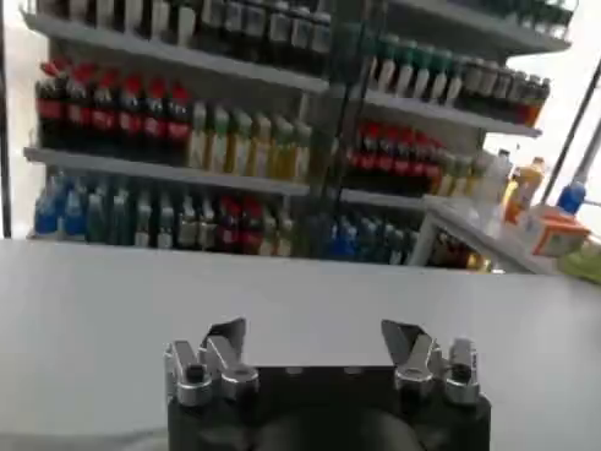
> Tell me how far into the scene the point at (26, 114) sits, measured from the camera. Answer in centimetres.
116.6 centimetres
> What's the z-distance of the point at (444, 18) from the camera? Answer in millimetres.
1427 millimetres
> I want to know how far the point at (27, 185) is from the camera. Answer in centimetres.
139.5 centimetres
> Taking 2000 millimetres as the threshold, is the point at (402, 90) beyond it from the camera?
No
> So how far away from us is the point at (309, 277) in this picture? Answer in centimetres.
63.5 centimetres
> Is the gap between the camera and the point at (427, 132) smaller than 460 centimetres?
Yes
